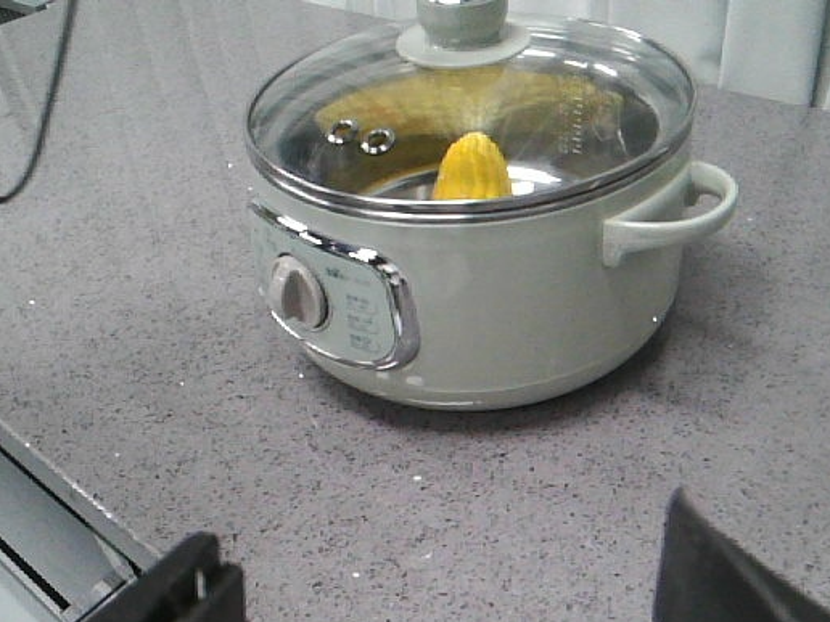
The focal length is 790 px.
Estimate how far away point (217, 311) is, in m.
0.536
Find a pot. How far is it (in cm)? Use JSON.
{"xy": [507, 296], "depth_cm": 36.6}
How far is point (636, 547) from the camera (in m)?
0.370
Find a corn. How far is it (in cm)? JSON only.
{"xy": [472, 172], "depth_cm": 44.1}
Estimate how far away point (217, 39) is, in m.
0.948
